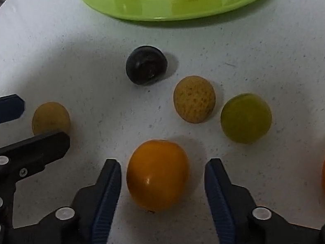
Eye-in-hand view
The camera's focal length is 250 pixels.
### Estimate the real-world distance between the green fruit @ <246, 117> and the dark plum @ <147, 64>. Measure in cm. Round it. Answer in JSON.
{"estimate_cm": 7}

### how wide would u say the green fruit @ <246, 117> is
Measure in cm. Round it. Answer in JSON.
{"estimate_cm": 3}

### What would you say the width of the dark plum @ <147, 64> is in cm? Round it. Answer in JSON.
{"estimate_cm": 3}

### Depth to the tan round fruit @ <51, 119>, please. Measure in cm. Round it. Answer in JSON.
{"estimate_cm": 15}

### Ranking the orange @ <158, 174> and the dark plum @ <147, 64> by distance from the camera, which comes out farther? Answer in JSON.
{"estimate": "dark plum"}

